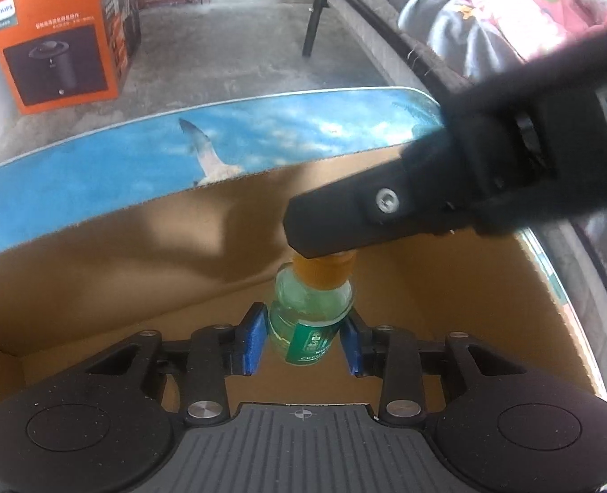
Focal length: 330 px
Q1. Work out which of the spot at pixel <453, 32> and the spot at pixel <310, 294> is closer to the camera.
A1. Out of the spot at pixel <453, 32> and the spot at pixel <310, 294>, closest to the camera is the spot at pixel <310, 294>.

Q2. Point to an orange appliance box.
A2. <58, 51>

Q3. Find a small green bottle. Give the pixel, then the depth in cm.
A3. <310, 324>, 11.5 centimeters

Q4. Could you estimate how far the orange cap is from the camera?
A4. The z-distance from the camera to the orange cap is 10.6 centimeters.

